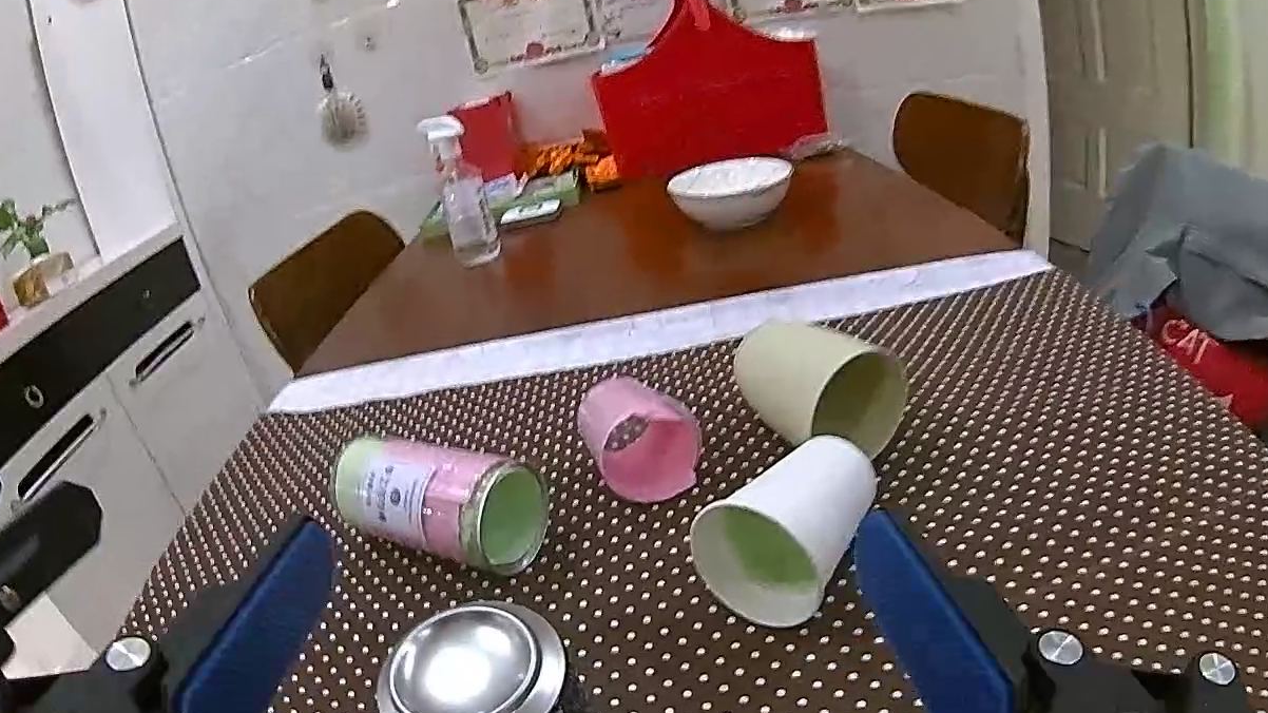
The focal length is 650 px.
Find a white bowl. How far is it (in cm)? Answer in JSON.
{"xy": [728, 196], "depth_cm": 77.8}
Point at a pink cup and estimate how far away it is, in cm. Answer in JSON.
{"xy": [640, 435], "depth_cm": 40.3}
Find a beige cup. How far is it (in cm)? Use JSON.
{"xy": [810, 382], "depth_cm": 35.6}
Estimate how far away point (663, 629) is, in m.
0.31
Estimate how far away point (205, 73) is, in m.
1.26
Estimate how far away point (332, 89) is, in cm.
128.6
